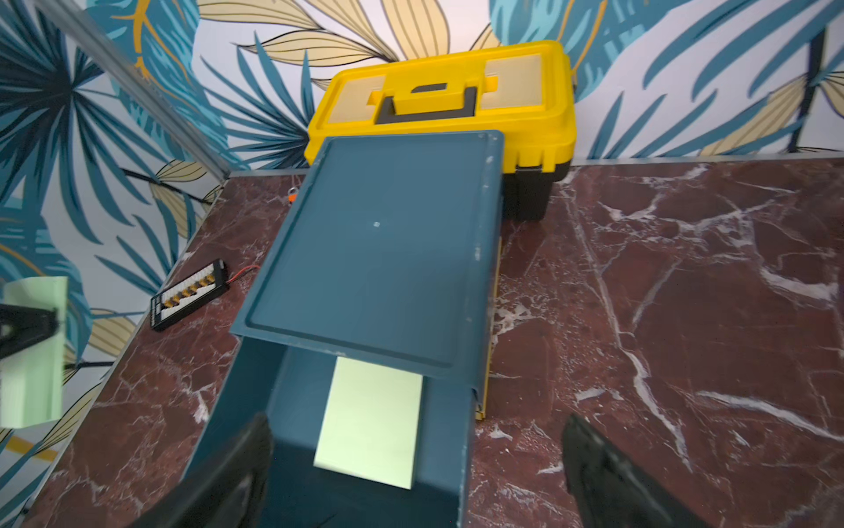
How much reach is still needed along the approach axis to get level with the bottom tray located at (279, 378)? around 0.134 m
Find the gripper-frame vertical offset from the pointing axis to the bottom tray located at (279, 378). 0.124 m down
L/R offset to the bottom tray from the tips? 0.125 m to the left
